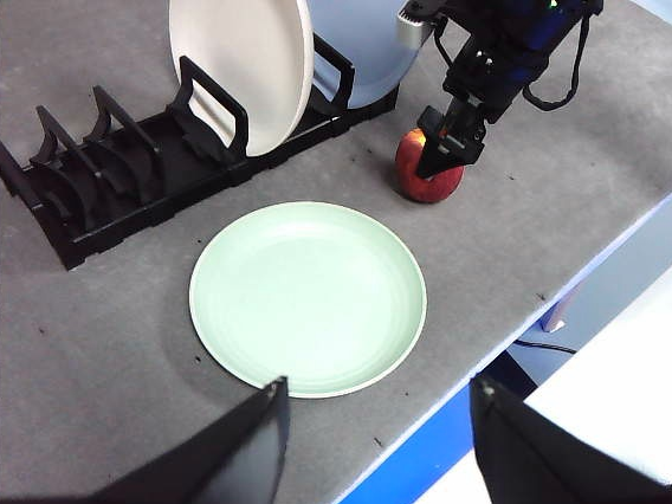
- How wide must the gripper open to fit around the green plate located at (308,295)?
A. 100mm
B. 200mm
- B
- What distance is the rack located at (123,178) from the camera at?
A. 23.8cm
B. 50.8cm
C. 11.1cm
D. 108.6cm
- B
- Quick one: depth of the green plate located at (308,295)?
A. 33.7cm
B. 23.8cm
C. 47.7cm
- C
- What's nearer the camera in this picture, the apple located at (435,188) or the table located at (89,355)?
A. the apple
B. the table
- B
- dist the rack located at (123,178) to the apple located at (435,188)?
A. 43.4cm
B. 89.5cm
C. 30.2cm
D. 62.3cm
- C
